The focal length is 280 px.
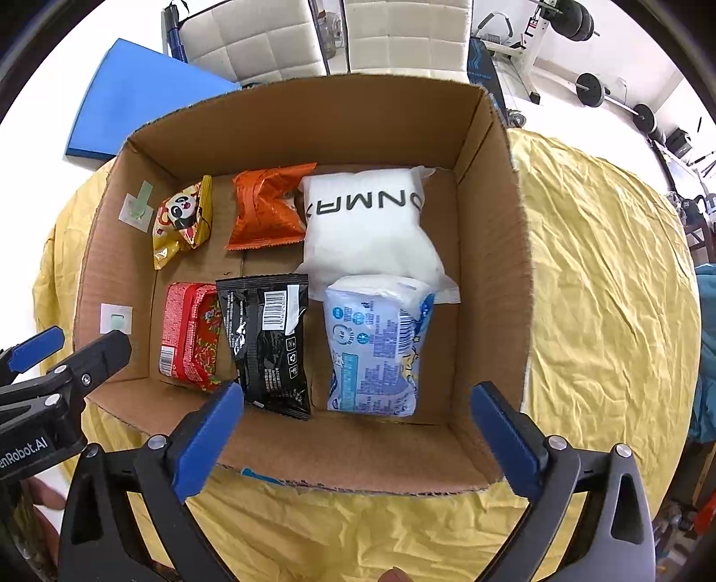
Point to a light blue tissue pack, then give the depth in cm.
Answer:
[378,344], 15.7 cm

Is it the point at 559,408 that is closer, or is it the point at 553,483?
the point at 553,483

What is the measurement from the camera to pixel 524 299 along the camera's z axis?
121 millimetres

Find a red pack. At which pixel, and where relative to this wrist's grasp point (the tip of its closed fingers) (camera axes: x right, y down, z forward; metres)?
[190, 334], offset (-0.139, -0.011, 0.075)

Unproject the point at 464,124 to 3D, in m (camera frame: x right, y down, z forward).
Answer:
(0.087, -0.142, 0.174)

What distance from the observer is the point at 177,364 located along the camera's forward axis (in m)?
0.203

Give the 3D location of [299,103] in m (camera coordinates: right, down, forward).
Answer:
(-0.042, -0.154, 0.169)

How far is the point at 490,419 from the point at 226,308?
0.200 m

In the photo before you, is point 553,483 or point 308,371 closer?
point 553,483

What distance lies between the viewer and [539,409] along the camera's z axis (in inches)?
8.15

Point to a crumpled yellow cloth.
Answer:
(603, 291)

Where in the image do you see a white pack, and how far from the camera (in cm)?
(371, 223), 17.3 cm

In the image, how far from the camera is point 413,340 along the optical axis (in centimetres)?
16.9

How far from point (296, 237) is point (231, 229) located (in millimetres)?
85

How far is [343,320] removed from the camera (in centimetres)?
15.6

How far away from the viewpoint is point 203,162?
0.235 metres

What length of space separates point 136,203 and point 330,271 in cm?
23.0

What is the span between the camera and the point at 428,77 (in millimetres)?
136

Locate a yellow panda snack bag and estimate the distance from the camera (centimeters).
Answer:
(181, 220), 20.4 centimeters

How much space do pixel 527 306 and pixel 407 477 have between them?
107mm

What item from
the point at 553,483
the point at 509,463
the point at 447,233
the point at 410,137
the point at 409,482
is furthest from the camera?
the point at 447,233

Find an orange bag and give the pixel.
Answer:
(266,207)

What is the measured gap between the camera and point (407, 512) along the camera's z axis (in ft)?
0.661
